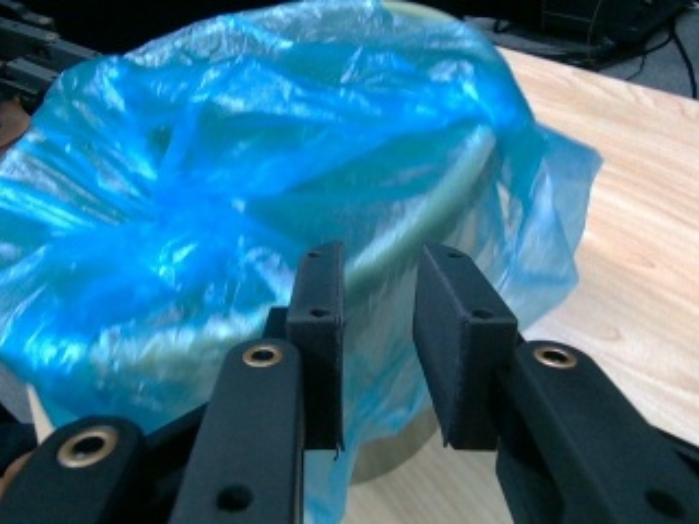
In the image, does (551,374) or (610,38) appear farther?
(610,38)

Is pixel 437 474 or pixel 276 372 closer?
pixel 276 372

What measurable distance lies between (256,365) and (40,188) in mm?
168

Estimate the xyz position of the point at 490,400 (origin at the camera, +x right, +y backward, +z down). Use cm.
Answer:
(2.3, -7.8, 2.3)

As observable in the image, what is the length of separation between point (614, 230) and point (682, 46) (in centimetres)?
155.5

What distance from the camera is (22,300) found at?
0.459 feet

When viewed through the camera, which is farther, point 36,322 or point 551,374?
point 36,322

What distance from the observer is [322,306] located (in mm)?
77

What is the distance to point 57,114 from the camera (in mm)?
202

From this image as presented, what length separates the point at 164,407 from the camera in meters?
0.120

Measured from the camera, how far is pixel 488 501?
257mm

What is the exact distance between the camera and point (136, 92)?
20.0cm

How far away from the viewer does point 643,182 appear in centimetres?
38.0

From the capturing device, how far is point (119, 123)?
0.197 m

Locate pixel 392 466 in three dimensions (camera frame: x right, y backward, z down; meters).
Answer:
(0.025, -0.277, 0.119)

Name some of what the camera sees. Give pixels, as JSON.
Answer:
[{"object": "bag", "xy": [232, 186]}]

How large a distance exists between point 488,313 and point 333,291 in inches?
1.01

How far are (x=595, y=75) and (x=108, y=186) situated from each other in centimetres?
48.6
